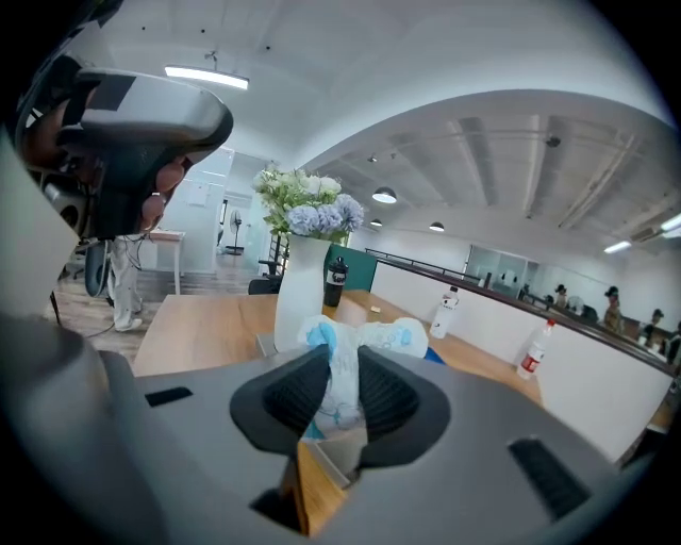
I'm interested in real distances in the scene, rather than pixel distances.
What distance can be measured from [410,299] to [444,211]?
20.475 feet

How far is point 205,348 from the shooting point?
280 mm

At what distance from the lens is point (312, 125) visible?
86.85 inches

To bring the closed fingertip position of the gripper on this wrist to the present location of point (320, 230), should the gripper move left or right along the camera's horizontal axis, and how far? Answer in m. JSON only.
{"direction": "left", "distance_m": 0.024}

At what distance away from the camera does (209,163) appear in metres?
1.959

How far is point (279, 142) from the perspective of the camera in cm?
249.8

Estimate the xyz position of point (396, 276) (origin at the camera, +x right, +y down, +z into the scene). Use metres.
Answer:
(0.305, 0.039, 0.870)

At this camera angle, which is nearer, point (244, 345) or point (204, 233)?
point (244, 345)

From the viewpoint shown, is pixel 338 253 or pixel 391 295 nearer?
pixel 391 295

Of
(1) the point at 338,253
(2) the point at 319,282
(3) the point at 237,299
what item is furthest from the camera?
(1) the point at 338,253

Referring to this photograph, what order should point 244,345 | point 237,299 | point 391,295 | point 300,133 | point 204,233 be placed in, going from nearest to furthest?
point 244,345
point 237,299
point 391,295
point 204,233
point 300,133

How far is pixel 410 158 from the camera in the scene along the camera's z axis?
332.9cm

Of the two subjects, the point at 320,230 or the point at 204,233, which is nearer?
the point at 320,230

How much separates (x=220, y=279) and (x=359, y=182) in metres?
5.272

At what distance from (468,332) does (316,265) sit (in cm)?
71.3

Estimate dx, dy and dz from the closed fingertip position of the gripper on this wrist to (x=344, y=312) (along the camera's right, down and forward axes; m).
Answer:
(0.016, 0.130, 0.555)

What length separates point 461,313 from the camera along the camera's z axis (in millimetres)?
594

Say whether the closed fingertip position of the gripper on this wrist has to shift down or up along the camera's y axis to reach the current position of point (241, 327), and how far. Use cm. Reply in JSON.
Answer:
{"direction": "down", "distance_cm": 11.4}

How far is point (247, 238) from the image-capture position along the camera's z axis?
132.05 inches

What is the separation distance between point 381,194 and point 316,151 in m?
1.509

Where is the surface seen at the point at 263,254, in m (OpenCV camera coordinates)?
(-1.561, -0.284, 2.982)

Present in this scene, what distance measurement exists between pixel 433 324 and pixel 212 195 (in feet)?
11.256

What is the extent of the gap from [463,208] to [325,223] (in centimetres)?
677.9

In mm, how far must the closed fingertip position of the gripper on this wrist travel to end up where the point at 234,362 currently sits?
322

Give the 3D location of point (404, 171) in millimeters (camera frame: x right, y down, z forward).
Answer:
(1790, -2775, 3982)

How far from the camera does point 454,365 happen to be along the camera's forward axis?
1.321ft

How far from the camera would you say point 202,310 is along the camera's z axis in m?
0.407
